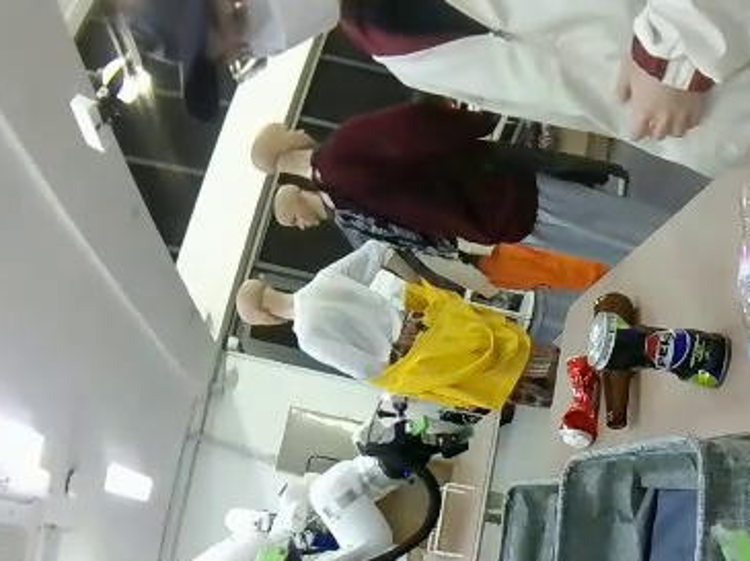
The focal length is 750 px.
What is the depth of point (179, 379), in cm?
476.4
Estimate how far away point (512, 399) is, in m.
2.750
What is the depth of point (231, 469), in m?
5.137
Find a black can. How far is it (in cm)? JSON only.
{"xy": [697, 356], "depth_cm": 68.9}
